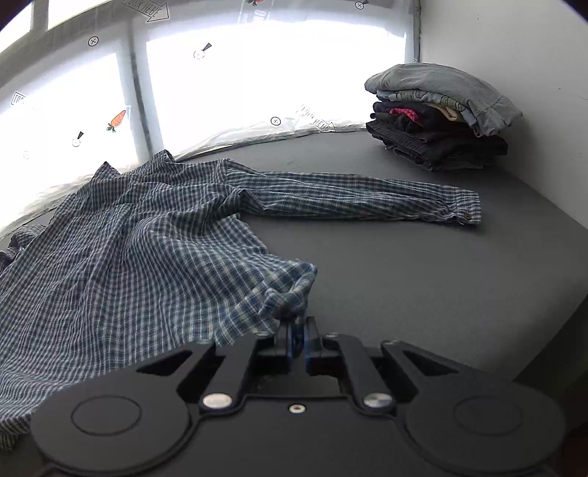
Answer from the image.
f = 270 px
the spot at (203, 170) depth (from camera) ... 52 cm
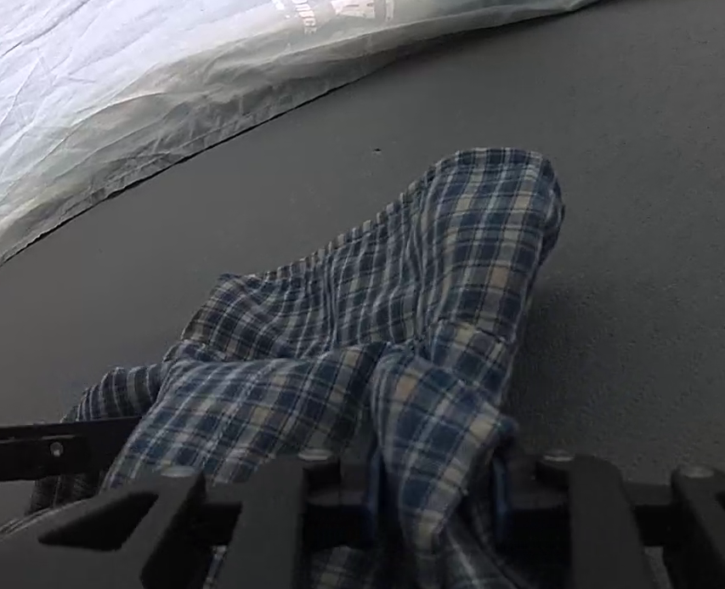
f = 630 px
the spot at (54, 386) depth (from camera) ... 36 cm
